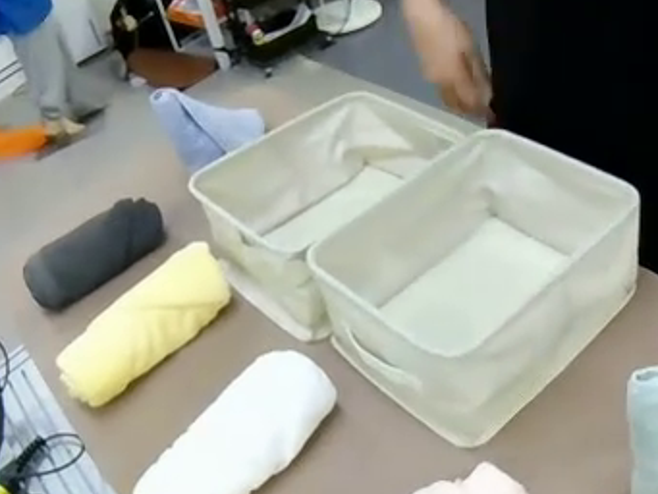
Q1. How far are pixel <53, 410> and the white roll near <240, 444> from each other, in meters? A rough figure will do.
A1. 0.51 meters

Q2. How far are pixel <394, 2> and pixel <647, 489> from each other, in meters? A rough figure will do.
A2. 3.52 meters

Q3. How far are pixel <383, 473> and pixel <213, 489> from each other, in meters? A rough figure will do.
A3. 0.16 meters

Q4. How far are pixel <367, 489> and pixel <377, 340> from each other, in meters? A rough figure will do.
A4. 0.14 meters

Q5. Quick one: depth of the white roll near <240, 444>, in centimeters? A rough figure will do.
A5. 62 centimeters

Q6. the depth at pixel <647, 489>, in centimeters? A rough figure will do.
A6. 48 centimeters

